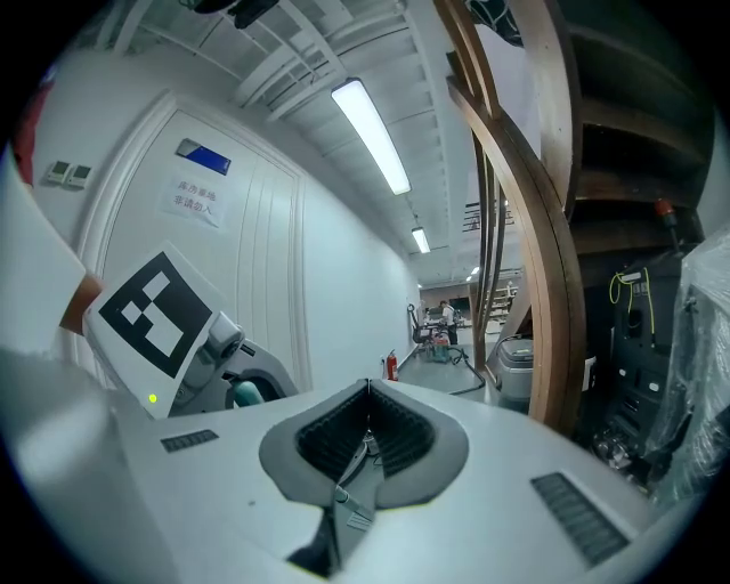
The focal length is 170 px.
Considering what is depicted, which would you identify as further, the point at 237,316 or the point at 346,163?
the point at 346,163

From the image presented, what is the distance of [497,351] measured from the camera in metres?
1.070

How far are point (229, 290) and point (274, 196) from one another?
0.654 meters

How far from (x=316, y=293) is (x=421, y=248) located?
2496 millimetres

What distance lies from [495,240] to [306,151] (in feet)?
5.622

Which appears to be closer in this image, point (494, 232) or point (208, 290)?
point (208, 290)

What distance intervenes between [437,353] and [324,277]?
264.1 centimetres

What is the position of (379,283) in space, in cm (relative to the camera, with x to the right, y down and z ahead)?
(14.9, -12.0, 222.0)

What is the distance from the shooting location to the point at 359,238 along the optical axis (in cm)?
188.7

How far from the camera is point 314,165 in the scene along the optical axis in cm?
130.4

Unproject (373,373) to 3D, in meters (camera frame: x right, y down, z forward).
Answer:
(0.064, 0.896, 1.806)

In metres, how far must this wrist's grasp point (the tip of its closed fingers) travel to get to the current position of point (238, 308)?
0.849

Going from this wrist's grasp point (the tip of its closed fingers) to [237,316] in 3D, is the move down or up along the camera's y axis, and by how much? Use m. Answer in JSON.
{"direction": "down", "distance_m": 0.059}

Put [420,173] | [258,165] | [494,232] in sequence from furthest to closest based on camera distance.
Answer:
[420,173] → [494,232] → [258,165]

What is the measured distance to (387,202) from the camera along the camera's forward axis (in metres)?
2.326

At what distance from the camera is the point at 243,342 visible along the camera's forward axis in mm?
136

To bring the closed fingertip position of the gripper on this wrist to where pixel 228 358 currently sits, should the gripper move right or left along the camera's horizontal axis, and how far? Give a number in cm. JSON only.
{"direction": "left", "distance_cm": 9.9}

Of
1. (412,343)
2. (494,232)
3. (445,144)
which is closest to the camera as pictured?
(494,232)

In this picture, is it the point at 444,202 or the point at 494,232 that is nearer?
the point at 494,232

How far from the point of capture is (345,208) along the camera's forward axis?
1.684m

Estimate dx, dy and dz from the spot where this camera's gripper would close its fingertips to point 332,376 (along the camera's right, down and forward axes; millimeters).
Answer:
(-259, 583, 1106)

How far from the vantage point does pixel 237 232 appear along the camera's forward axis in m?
0.725

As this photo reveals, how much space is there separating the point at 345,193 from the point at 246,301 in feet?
5.072

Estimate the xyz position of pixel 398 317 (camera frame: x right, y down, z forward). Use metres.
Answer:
(0.505, 0.409, 2.775)

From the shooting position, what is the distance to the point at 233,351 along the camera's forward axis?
0.348 feet

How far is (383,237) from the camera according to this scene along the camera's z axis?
263.6cm

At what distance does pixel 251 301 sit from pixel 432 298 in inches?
152.19
